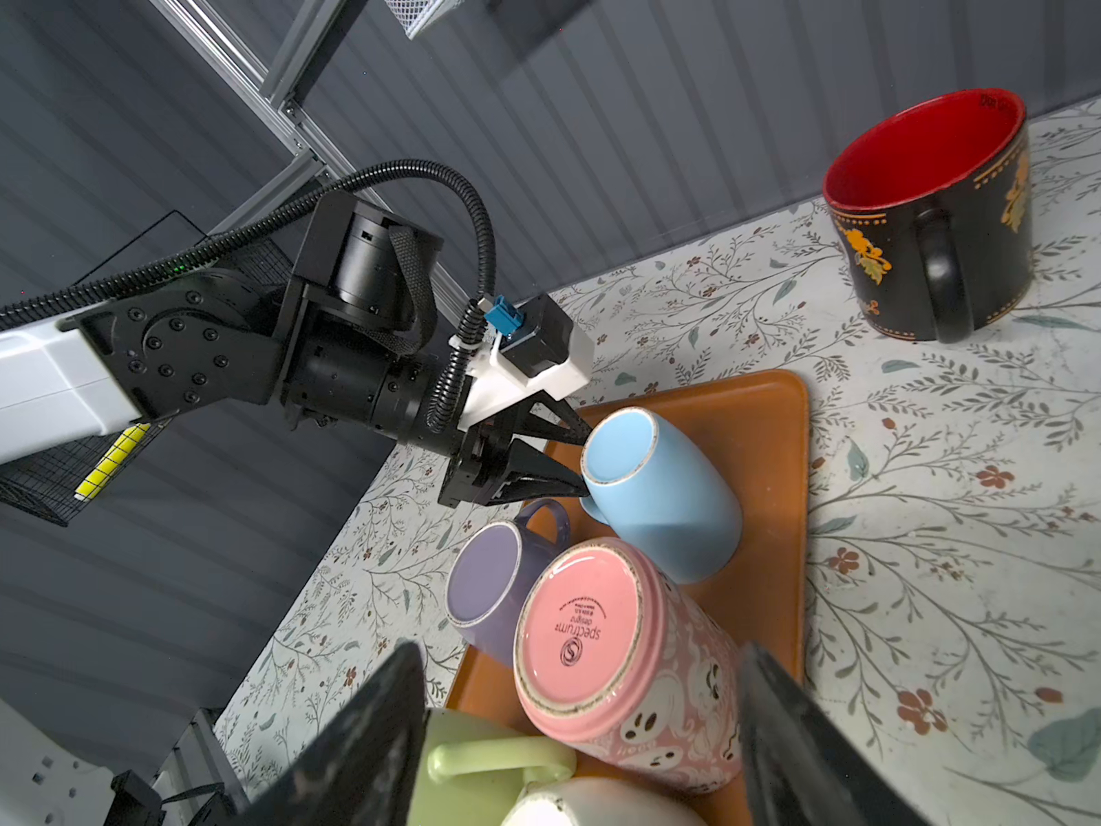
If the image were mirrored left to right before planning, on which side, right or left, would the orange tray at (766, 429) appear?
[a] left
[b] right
[a]

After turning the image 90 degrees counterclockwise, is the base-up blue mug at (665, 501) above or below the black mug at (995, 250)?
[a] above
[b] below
[b]

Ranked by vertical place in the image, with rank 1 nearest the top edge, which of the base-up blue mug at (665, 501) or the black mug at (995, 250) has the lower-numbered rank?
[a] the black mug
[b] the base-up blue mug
[a]

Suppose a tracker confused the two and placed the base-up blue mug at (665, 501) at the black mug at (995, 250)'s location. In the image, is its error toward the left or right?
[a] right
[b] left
[a]

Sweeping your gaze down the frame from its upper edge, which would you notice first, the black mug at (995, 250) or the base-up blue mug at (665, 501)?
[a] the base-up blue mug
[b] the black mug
[b]

